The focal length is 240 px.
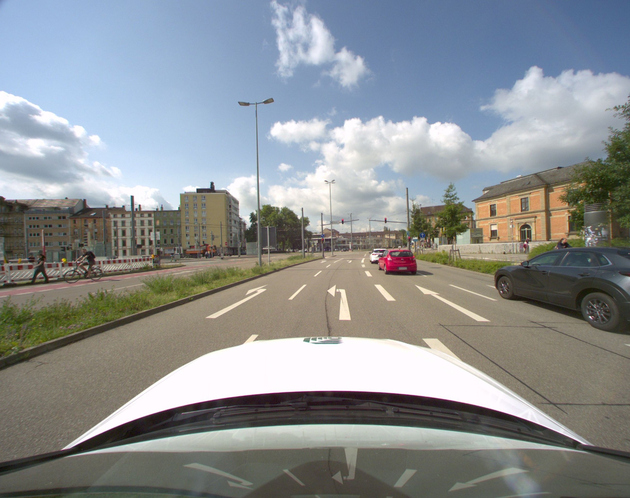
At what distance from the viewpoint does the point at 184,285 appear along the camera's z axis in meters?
8.05

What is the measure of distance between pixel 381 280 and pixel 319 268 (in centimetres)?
769

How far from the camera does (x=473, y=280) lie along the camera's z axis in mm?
10434

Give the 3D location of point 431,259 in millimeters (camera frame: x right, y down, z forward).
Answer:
(10342, 1085, 21749)

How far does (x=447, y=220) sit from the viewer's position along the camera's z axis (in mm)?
18566

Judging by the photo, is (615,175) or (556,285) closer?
(556,285)

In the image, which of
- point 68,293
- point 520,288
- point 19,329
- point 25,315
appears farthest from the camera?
point 68,293

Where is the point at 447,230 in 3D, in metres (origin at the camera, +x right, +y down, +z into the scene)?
(9.88, -1.30, 18.16)

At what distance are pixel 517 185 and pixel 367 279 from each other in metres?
50.1

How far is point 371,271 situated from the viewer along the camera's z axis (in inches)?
595

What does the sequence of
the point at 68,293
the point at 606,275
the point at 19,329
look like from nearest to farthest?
the point at 19,329 < the point at 606,275 < the point at 68,293

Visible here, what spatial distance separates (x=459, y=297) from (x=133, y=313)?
8.60m

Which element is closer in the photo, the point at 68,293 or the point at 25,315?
the point at 25,315

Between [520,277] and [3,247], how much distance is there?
93.4 ft

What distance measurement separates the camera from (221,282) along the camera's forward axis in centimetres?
966

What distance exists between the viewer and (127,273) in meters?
18.3

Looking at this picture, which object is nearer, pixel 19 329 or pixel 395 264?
pixel 19 329

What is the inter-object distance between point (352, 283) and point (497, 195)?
172ft

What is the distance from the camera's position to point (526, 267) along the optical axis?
6.11m

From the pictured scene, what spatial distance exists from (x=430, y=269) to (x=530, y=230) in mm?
46792

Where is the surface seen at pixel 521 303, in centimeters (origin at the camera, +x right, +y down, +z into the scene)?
(532, 145, 619)

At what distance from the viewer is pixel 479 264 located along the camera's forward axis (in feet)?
45.2

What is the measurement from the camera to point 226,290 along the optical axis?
8.79m
